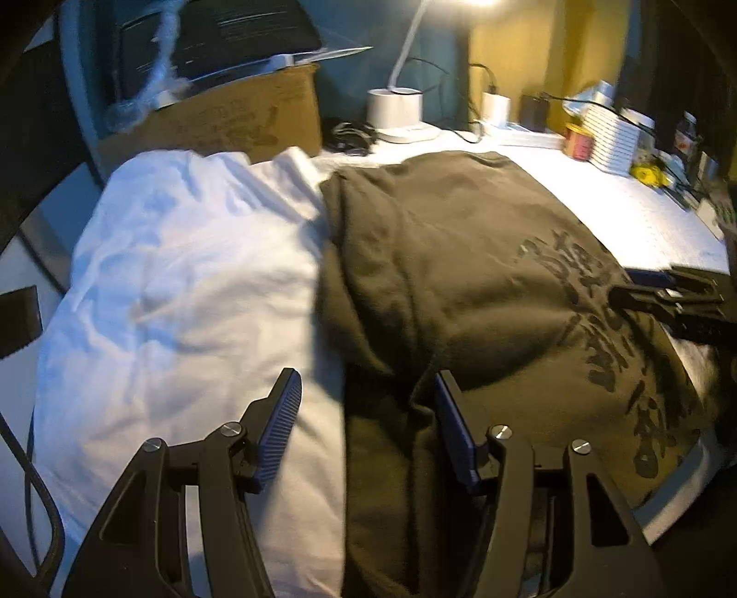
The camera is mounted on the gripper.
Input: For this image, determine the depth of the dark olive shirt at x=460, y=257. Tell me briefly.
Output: 17.3cm or so.
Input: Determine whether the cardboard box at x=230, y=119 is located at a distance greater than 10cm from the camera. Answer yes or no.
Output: Yes.
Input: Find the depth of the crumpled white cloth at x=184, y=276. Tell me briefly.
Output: 15.4cm or so.
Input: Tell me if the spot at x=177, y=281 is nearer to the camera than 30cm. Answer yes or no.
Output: Yes.
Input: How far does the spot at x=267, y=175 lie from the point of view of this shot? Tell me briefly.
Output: I'd say 23.2cm.
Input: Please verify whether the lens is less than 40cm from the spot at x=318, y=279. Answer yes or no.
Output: Yes.
